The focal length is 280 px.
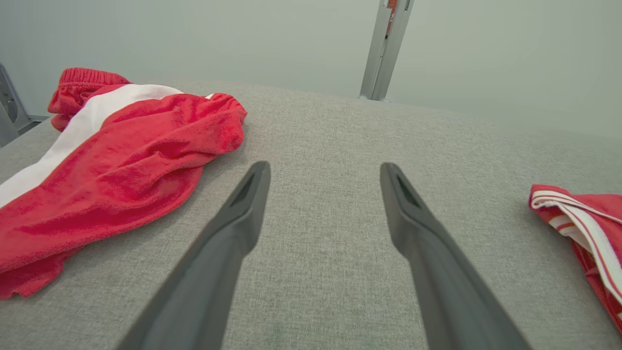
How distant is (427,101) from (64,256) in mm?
787

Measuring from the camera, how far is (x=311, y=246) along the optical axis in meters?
0.20

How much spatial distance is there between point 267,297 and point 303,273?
0.03 m

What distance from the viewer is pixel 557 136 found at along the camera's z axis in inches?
15.83

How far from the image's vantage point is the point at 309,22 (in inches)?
24.79

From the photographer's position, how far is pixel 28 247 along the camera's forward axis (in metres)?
0.15

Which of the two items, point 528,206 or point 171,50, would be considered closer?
point 528,206

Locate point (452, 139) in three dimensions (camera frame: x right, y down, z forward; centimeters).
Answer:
(17.5, -4.4, 33.7)

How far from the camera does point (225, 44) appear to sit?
665 mm

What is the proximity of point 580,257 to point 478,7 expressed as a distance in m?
0.62

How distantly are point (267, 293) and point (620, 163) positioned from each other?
49.9 centimetres

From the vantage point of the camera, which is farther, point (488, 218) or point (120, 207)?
point (488, 218)

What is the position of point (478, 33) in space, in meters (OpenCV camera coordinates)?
(0.404, -0.341, 0.630)

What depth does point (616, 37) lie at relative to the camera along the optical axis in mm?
618

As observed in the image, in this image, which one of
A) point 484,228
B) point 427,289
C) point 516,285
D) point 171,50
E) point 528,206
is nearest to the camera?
point 427,289

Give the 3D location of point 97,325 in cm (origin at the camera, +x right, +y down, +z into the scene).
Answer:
(-11.8, 8.3, 15.5)

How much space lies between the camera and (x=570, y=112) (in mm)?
748

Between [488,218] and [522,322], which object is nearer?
[522,322]

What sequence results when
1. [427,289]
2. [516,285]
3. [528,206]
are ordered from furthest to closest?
[528,206], [516,285], [427,289]

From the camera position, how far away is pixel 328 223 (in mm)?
217

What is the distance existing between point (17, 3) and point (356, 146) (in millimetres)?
891

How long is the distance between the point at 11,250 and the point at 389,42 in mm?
720

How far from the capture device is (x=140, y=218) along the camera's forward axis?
0.607 feet
